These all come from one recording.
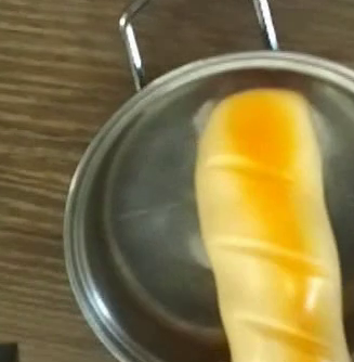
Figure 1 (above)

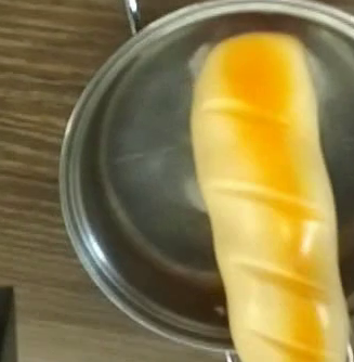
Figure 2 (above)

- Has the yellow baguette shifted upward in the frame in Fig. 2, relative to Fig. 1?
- yes
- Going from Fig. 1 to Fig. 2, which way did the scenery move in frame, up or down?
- up
